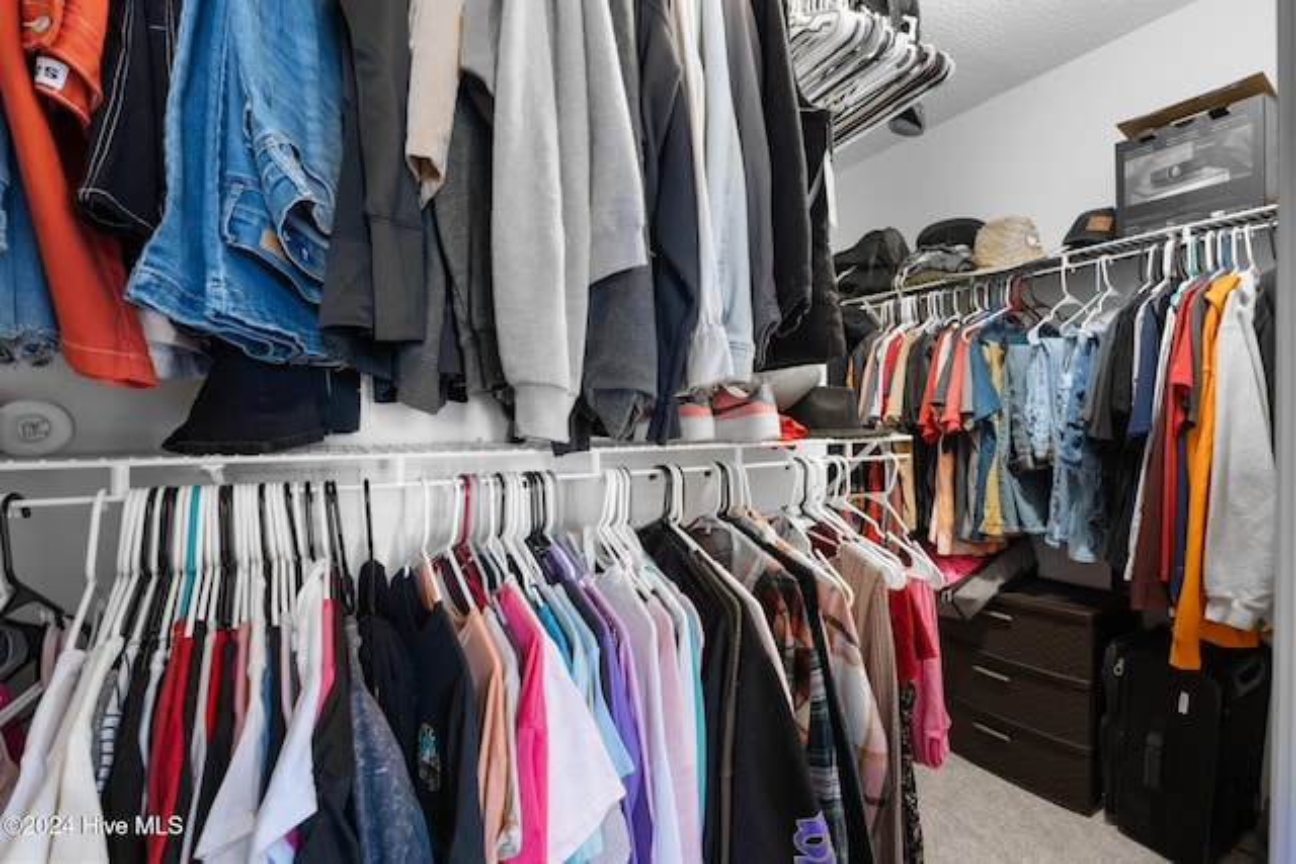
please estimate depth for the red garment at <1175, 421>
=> 148 cm
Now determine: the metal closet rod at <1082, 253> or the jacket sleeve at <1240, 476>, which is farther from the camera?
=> the metal closet rod
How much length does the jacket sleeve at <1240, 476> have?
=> 70 cm
